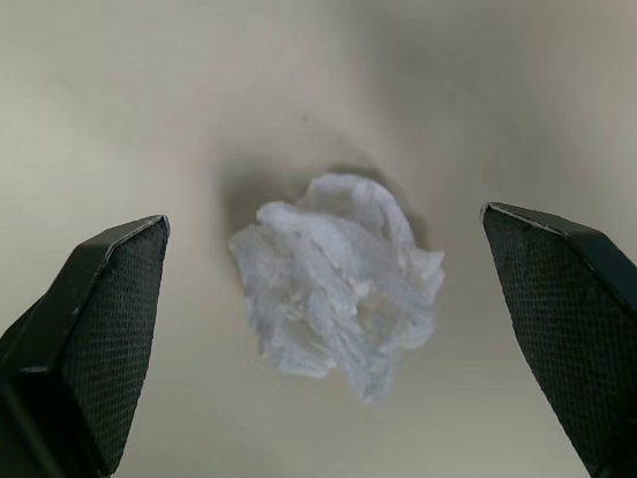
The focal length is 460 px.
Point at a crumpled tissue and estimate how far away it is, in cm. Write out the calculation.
Location: (337, 284)
Opposite edges: (258, 211), (408, 349)
Apparent span = √((408 - 258)² + (349 - 211)²) = 204 px
Real span ≈ 5.5 cm
Depth = focal length × real span / apparent span = 460 × 5.5 / 204 = 12.4 cm
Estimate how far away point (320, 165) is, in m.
0.136
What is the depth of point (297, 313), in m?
0.125
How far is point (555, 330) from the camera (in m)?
0.074
